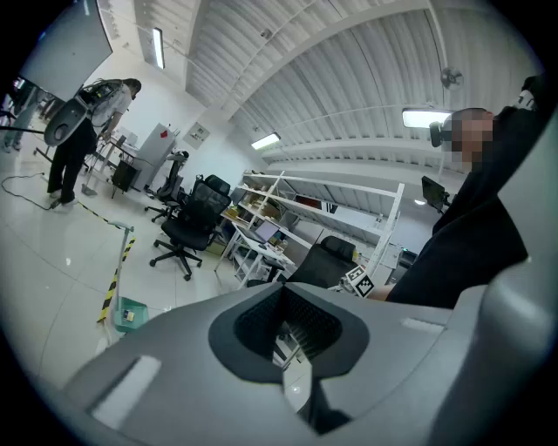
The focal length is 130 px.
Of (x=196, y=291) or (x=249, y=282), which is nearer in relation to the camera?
(x=249, y=282)

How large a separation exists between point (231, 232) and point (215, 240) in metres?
1.104

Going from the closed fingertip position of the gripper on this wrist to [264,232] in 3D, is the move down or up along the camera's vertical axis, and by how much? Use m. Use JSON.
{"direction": "down", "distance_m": 0.097}

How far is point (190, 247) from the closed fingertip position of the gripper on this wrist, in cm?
137.2

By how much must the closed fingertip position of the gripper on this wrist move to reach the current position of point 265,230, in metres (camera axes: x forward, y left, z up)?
(1.566, 0.220, -0.076)

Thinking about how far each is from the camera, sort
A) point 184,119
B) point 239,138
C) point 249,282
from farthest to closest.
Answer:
point 239,138 > point 184,119 > point 249,282

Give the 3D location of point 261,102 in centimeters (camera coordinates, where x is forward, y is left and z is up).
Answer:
(219.9, 42.1, 250.0)

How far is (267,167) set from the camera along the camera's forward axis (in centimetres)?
454.3

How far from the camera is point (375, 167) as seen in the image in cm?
196.0

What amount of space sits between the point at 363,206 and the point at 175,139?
4464mm

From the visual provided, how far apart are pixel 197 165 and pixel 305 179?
9.890 feet

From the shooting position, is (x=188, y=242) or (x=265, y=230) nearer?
(x=188, y=242)

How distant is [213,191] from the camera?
64.34 inches

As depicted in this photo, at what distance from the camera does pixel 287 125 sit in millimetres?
2548

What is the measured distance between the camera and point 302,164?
3381 millimetres

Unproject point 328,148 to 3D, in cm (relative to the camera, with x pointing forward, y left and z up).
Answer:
(234.0, -92.0, 143.4)

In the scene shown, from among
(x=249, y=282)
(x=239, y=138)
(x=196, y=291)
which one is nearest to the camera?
(x=249, y=282)

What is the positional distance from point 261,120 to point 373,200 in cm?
304.8

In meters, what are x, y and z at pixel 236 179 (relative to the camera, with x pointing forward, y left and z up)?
(3.975, 1.447, 1.302)

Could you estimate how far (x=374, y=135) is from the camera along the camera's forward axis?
5.203 ft

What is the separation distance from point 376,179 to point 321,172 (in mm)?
1202

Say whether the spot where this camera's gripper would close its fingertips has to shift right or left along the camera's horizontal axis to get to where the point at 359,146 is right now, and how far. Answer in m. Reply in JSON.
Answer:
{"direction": "right", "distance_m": 1.275}

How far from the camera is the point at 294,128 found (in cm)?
254.5

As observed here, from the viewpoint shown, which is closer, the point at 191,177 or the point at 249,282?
the point at 249,282

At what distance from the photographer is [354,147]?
189.8cm

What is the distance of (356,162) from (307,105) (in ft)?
4.612

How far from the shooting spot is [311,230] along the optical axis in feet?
12.001
